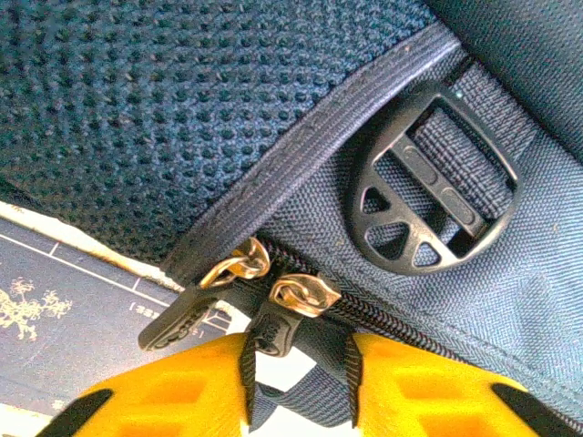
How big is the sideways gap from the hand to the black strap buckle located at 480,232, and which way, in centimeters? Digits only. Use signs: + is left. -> -3.9
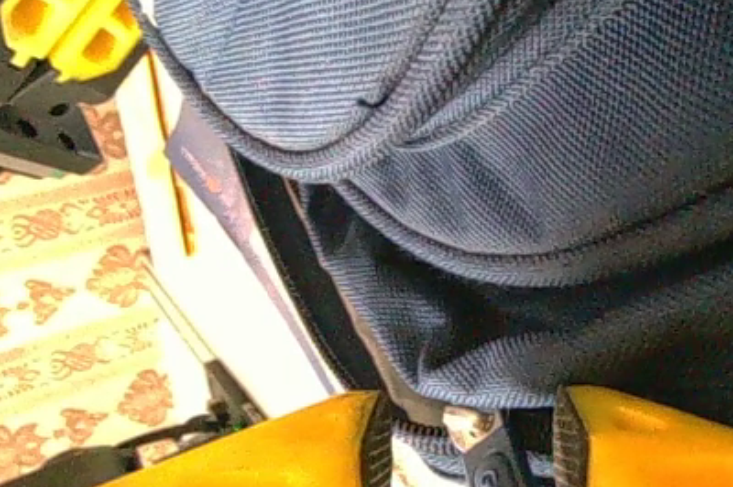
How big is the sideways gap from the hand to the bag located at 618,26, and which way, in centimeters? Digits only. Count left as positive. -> -1.4
